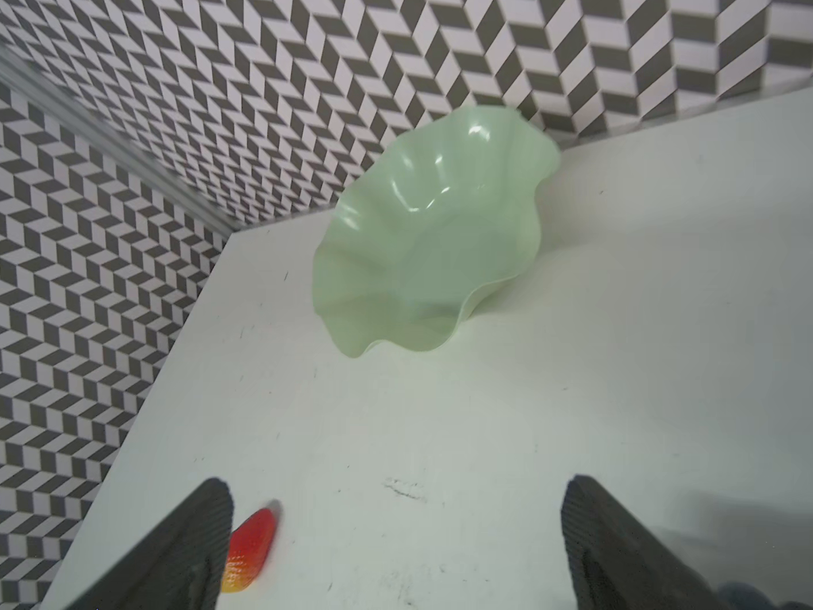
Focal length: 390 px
Give the lateral move that would center the gripper on the red-yellow fruit located at (248, 547).
A: right 9.3 cm B: left 9.3 cm
B
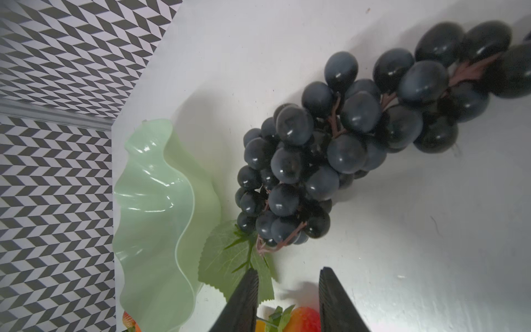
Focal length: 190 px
Give the lateral move that would center the gripper on the pale green fruit bowl located at (155, 215).
A: left 17.7 cm B: right 17.7 cm
A
